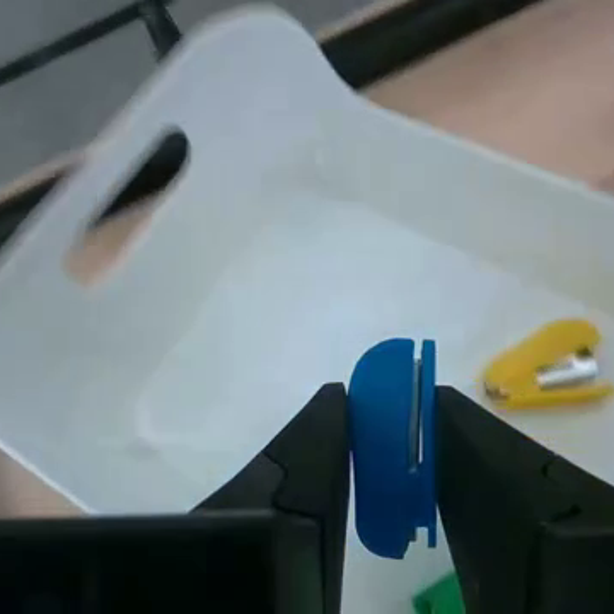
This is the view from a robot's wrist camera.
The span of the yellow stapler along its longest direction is 4 cm.
